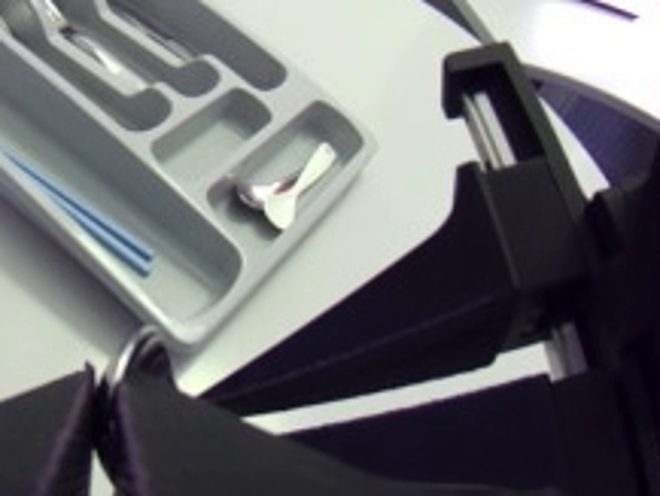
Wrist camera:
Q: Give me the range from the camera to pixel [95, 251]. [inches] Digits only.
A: 15.3
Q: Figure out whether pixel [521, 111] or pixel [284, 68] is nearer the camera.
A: pixel [521, 111]
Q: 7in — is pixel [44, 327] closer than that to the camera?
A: No.
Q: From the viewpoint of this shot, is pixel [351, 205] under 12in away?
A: No.
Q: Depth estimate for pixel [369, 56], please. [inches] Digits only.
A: 29.3
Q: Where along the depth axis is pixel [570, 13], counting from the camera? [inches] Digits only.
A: 46.7
